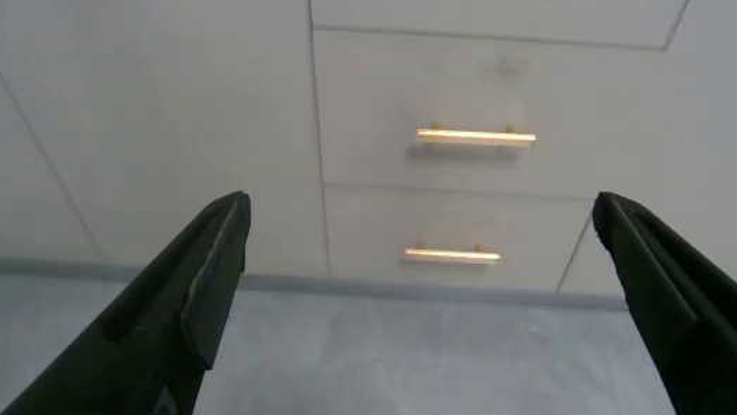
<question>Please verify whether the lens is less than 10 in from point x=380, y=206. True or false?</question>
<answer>false</answer>
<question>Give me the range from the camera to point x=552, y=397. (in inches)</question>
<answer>28.7 in</answer>
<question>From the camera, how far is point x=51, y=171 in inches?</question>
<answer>28.0 in</answer>
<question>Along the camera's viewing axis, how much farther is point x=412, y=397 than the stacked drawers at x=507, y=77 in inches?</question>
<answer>7.4 in</answer>
